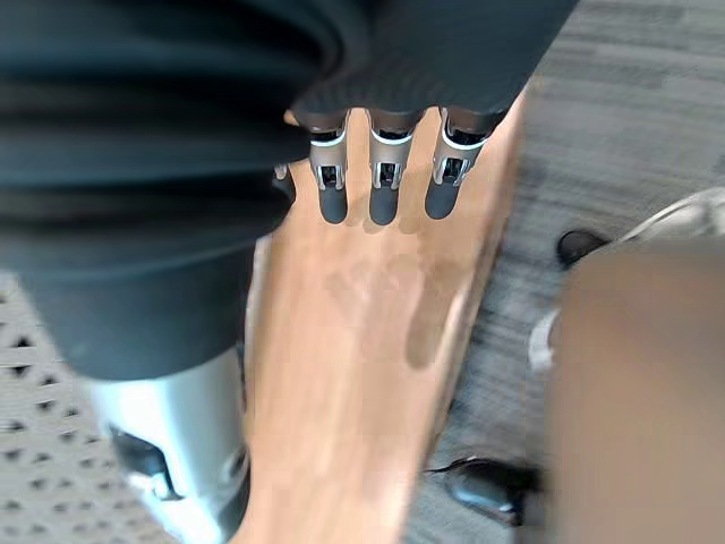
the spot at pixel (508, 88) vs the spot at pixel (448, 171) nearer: spot at pixel (508, 88)
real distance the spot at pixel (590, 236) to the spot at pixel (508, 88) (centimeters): 64.4
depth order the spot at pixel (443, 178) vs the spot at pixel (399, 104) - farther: spot at pixel (443, 178)
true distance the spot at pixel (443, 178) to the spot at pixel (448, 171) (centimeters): 0.5
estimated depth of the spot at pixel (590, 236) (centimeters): 60.2
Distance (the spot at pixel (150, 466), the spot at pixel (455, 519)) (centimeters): 77.3
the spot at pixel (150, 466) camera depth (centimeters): 7.2
